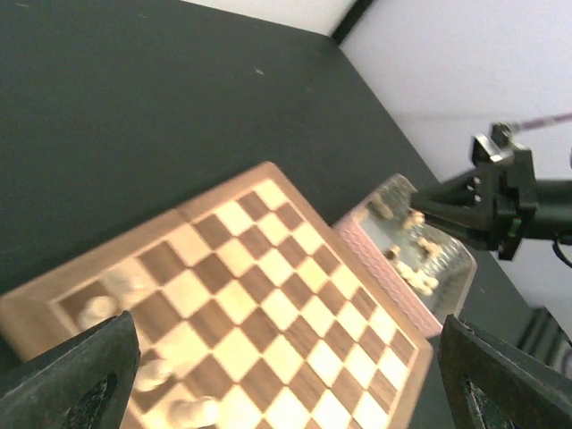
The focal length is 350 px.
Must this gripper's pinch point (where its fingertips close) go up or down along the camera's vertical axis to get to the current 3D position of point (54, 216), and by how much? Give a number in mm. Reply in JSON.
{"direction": "up", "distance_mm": 33}

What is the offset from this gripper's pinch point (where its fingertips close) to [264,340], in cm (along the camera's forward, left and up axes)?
(19.2, 2.0, -6.9)

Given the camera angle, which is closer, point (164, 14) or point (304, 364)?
point (304, 364)

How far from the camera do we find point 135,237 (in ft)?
0.901

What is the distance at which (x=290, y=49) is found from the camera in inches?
25.55

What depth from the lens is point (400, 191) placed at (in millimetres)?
521

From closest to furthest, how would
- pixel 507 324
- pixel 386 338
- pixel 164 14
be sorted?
pixel 386 338 → pixel 164 14 → pixel 507 324

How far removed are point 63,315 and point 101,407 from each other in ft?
0.574

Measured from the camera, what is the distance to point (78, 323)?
0.737 ft

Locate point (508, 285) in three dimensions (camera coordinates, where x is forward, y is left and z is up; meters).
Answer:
(0.622, -0.396, -0.123)

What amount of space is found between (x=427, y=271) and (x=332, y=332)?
238mm

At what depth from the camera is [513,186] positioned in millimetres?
292

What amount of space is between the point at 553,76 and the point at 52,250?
2.444ft

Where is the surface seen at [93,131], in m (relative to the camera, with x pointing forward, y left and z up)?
(0.333, 0.186, 0.082)

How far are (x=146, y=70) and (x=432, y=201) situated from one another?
358mm

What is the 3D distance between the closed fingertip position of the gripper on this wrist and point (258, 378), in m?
0.197

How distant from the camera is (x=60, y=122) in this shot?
0.319m

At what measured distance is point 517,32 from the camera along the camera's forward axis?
59.9cm

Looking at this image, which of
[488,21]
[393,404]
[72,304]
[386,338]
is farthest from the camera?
[488,21]

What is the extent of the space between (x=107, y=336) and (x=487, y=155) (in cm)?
39.1

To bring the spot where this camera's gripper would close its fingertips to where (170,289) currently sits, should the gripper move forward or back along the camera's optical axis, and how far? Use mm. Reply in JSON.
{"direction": "forward", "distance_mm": 172}

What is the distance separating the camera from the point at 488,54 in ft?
2.080

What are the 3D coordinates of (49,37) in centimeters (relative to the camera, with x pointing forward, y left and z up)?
(36.5, 25.1, 18.9)

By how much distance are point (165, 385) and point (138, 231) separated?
0.117 m

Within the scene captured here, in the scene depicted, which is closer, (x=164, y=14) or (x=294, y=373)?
(x=294, y=373)

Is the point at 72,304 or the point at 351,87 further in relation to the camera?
the point at 351,87

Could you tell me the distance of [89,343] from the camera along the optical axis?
0.243 feet
